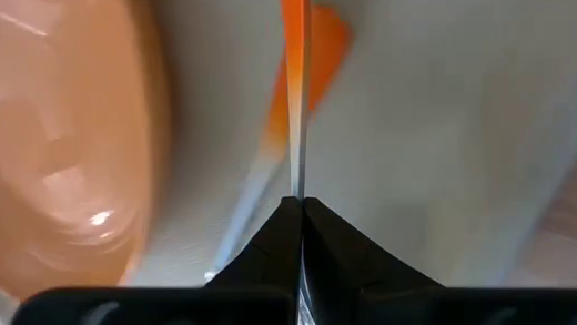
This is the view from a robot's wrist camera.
quick q: the surface at (448, 97) under 50 millimeters from the cam? Write 1 for yes and 0 for no. Answer: 0
Would you say the surface at (59, 43) or the surface at (397, 231) is farther from the camera? Answer: The surface at (59, 43)
How far does the camera sit from the surface at (467, 54)? (in mm) Roughly is fine. Answer: Around 102 millimeters
Between the surface at (180, 24) and the surface at (68, 136), which is nearer the lens? Answer: The surface at (180, 24)
Give me the range from the camera to the surface at (186, 230). (in mm) Roughly is fine. Answer: Around 184 millimeters
